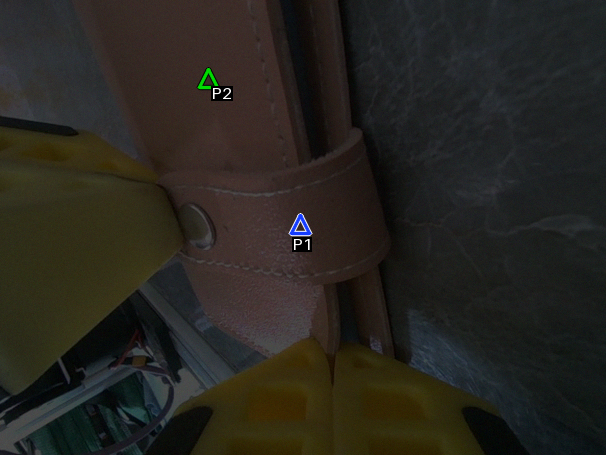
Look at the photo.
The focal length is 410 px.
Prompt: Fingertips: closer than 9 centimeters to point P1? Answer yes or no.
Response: yes

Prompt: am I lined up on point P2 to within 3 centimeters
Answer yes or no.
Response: no

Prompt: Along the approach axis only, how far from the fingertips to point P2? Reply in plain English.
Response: Point P2 lies ahead of the gripper tips, along the gripper axis, by 0.7 centimeters.

